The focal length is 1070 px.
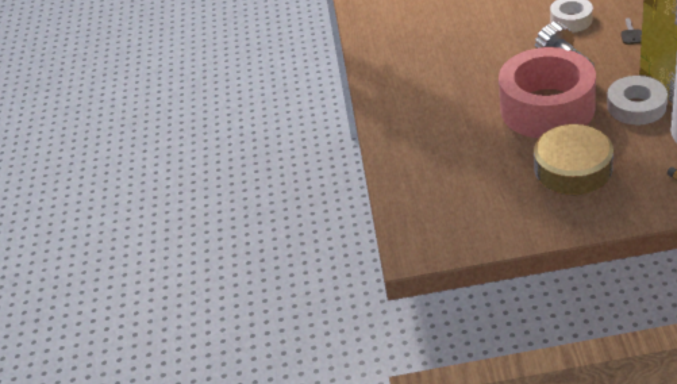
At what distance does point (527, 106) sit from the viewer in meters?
1.19

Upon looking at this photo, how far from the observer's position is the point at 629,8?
1.38 metres

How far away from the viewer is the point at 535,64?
1252 millimetres

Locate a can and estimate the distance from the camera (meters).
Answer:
(573, 160), 1.124 meters

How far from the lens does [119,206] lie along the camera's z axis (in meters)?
2.27

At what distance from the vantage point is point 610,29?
53.13 inches
